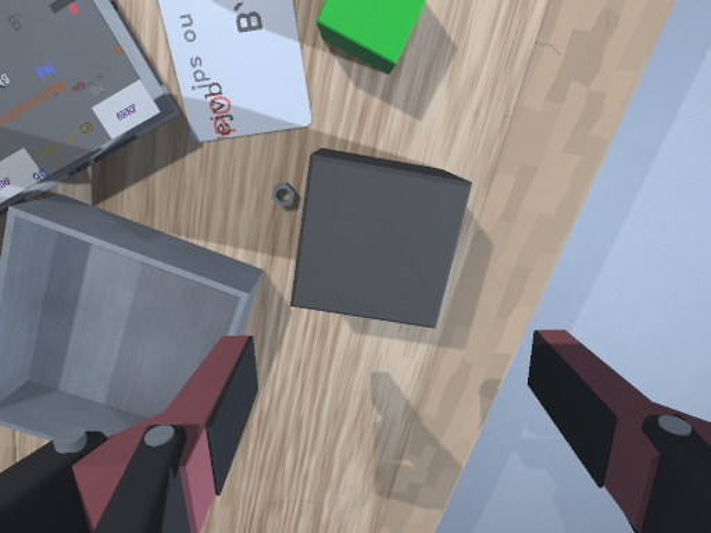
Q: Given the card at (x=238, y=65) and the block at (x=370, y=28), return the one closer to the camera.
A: The block.
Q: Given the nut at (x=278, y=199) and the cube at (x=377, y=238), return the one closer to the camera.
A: The cube.
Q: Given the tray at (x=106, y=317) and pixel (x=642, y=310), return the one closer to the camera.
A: The tray at (x=106, y=317).
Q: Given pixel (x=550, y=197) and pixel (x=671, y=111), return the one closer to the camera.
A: Pixel (x=550, y=197).
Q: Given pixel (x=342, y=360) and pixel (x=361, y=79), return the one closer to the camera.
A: Pixel (x=361, y=79).
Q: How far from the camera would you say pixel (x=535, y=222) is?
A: 20.4 centimetres.
